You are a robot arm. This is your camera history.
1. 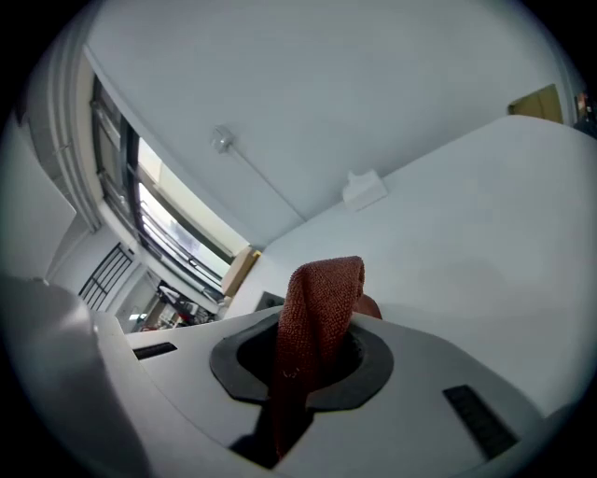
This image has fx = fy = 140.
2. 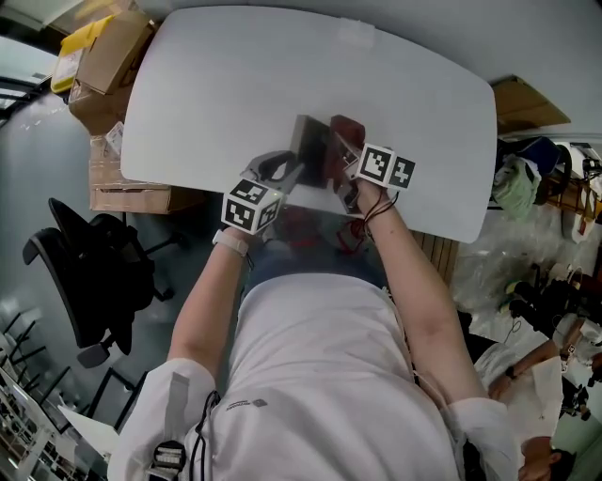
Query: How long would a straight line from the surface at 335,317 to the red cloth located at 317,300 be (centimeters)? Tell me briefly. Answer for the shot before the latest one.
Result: I get 1.4 cm.
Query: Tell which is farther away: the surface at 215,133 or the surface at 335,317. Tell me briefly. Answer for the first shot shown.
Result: The surface at 215,133 is farther.
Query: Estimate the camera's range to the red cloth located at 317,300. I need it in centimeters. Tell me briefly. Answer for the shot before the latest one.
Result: The depth is 7.5 cm.
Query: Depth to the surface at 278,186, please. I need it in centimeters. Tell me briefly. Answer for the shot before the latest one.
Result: About 56.6 cm from the camera.
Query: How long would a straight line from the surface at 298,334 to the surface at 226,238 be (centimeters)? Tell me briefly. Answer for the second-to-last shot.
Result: The distance is about 149.9 cm.
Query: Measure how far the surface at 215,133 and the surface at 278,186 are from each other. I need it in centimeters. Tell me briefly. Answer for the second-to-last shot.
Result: Estimated: 34.2 cm.
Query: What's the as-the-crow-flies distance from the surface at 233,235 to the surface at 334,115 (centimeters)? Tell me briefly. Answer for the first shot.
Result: That's roughly 124.9 cm.
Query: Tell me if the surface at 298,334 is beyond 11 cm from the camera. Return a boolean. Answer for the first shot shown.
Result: False
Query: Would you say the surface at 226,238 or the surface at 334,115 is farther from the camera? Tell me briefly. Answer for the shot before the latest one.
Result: I think the surface at 226,238.
